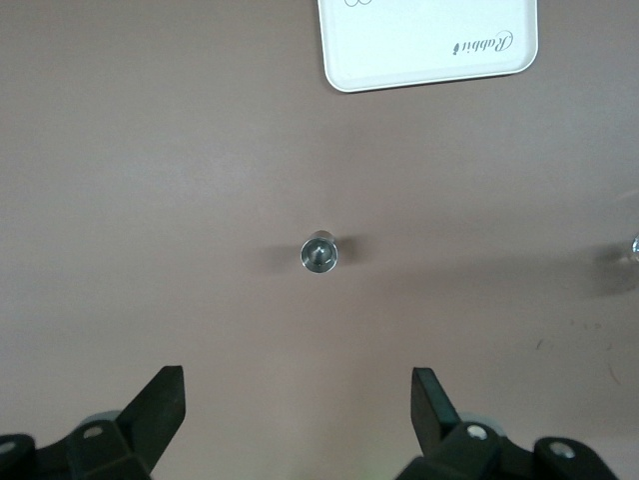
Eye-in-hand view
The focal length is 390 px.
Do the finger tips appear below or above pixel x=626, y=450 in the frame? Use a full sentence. The finger tips appear above pixel x=626, y=450 in the frame.
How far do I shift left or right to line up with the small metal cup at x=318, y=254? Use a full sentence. To line the gripper up with the small metal cup at x=318, y=254, it needs to move 0.004 m right.
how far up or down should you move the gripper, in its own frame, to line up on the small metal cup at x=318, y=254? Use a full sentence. The up/down offset of the small metal cup at x=318, y=254 from the tool axis, in the gripper's own frame, is 0.019 m up.
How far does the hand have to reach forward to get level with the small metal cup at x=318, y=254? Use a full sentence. To be level with the small metal cup at x=318, y=254, the gripper must still advance 0.340 m.
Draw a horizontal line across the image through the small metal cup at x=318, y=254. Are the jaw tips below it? Yes.
